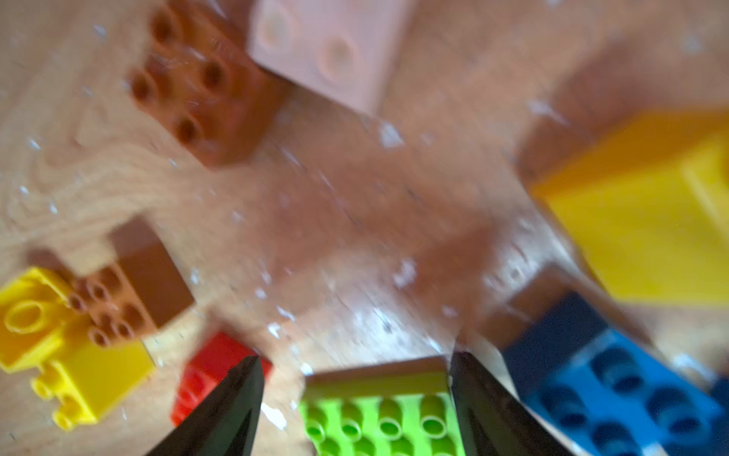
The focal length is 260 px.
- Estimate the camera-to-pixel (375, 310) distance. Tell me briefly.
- Pixel (375, 310) sits about 0.099 metres away.
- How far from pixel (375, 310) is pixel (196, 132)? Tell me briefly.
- About 0.081 metres.
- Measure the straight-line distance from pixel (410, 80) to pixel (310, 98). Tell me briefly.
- They're about 0.032 metres apart.
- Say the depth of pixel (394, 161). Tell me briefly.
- Looks like 0.082 metres.
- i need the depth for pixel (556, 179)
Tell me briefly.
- Maybe 0.069 metres.
